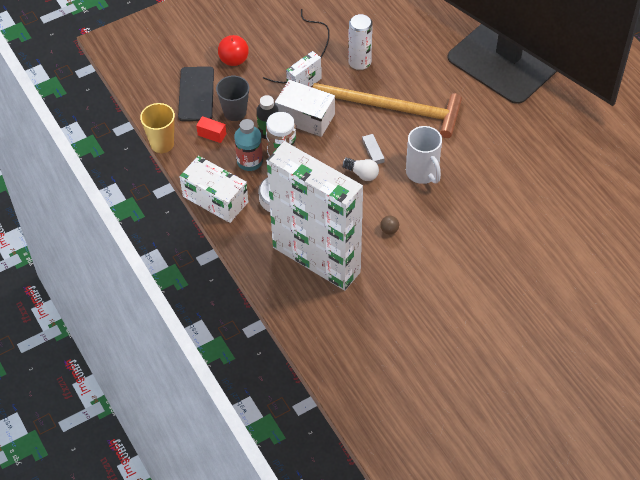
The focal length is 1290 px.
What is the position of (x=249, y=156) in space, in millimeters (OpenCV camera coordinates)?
(-151, -179, 2765)

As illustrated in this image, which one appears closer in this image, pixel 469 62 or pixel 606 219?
pixel 606 219

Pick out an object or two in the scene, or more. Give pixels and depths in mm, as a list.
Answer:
- bottle (248,146): 2737 mm
- phone (196,93): 2924 mm

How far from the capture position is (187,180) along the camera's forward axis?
8.867 feet

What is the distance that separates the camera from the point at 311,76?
2917mm

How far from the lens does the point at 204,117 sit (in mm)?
2849

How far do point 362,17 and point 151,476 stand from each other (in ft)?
4.19

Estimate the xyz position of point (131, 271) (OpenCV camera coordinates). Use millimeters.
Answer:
(-299, 50, 2042)

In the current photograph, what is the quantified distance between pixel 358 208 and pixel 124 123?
5.553 feet

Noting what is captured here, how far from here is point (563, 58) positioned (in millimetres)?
2810

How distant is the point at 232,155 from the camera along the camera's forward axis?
283.2 centimetres

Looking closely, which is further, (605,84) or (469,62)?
(469,62)

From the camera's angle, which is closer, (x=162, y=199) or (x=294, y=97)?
(x=294, y=97)

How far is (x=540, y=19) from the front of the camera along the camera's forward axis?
2.78 metres

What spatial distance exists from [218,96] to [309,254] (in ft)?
1.49

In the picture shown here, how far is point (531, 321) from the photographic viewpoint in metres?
2.59

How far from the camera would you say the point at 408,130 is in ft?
9.41

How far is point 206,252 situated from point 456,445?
56.59 inches
